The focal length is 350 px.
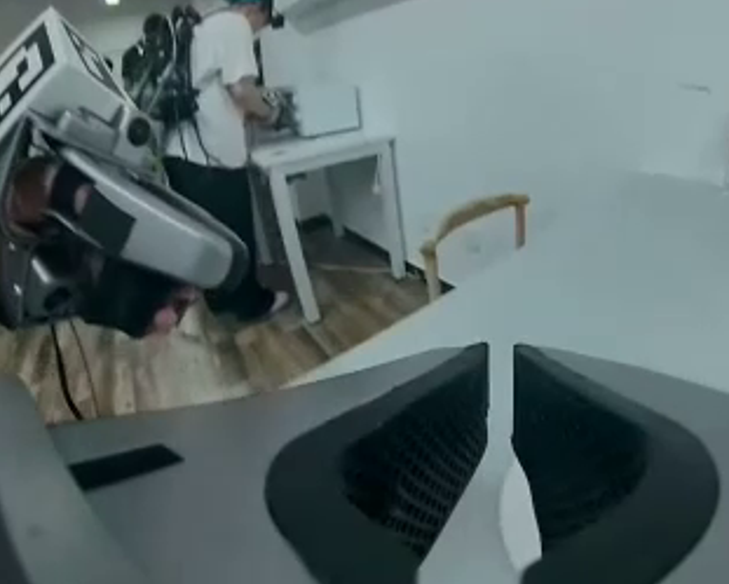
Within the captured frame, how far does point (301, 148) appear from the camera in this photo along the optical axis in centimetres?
150.8

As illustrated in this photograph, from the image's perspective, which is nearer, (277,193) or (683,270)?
(683,270)

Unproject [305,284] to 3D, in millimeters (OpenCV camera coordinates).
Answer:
(-258, -28, 1681)

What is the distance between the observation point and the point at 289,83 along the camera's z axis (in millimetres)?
2147

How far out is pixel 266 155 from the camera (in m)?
1.495

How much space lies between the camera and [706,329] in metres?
0.268

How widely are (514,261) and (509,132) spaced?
705mm

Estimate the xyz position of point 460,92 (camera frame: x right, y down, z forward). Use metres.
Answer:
(0.299, -0.683, 1.066)

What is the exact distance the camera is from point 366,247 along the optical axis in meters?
2.282

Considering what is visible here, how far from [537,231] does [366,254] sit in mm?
1289

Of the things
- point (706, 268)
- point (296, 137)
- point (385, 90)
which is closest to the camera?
point (706, 268)

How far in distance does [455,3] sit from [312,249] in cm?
174.2

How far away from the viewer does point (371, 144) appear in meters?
1.519

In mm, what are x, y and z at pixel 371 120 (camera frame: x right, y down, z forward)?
(-5, -822, 1643)

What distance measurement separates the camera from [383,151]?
1.558m

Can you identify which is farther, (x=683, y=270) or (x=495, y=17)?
(x=495, y=17)

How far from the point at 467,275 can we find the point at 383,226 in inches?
24.48

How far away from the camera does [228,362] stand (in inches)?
65.83

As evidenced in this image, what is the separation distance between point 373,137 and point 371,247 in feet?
2.567

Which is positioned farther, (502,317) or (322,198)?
(322,198)

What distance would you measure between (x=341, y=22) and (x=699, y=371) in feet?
6.576

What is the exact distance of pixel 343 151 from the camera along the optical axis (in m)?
1.474

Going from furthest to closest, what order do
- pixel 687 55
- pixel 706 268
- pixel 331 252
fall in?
pixel 331 252
pixel 687 55
pixel 706 268
